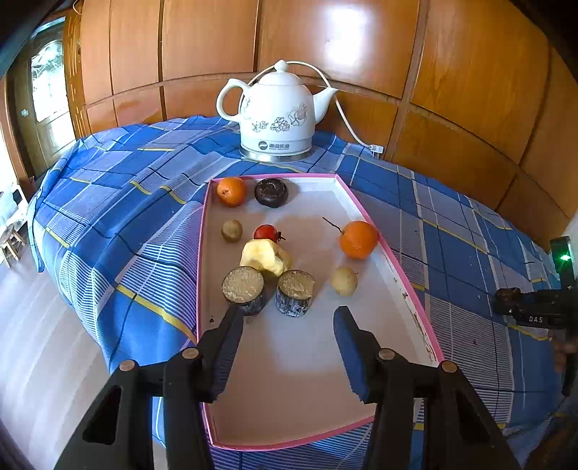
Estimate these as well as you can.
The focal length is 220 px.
Direction in the image for moving the white kettle to the dark round fruit seen at (271, 192)? Answer up or down.
Answer:
Down.
From the pink-rimmed tray seen at (361, 213) to the dark round fruit seen at (271, 192): what is the 3D move in camera-relative left/right, up/down and forward/back? Measure in cm.
Answer:
Left: 11.2 cm, up: 2.9 cm, forward: 2.0 cm.
Check this for me: is the dark round fruit seen at (271, 192) wider than 6 cm?
Answer:
No.
Which direction, right or left, gets the small red fruit seen at (266, 232) over to the pink-rimmed tray seen at (361, 213)?
Answer:
Right.
Moving the white kettle toward the small red fruit seen at (266, 232): up or down, as seen in the picture?
Answer:
Down.
